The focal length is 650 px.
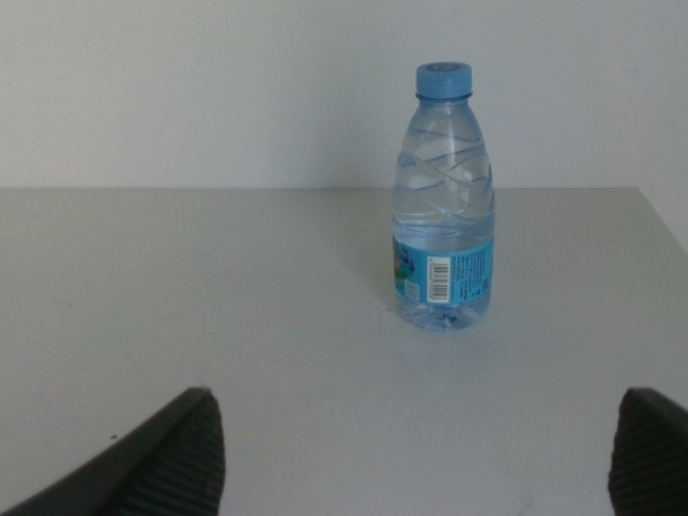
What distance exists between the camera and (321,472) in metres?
0.32

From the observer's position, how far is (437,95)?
13.68 inches

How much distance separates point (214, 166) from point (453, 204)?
1.109 ft

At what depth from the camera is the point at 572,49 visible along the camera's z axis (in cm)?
54.3

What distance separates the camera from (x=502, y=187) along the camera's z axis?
61.7 cm

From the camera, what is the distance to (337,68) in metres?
0.58

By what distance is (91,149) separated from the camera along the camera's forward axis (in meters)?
0.65

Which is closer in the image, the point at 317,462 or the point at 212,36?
the point at 317,462

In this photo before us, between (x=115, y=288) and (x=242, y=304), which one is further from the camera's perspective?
(x=115, y=288)

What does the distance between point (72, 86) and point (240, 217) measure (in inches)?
7.74

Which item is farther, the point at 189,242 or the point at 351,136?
the point at 351,136

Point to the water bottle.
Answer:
(446,201)

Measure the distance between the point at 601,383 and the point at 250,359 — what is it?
20.9 centimetres

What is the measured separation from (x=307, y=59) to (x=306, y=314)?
9.89 inches

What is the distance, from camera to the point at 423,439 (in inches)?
13.10

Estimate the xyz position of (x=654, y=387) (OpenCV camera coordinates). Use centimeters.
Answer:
(17.4, 7.3, 35.6)

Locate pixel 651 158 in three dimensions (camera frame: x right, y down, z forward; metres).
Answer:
(0.281, -0.091, 0.582)

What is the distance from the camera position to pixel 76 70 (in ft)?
1.99
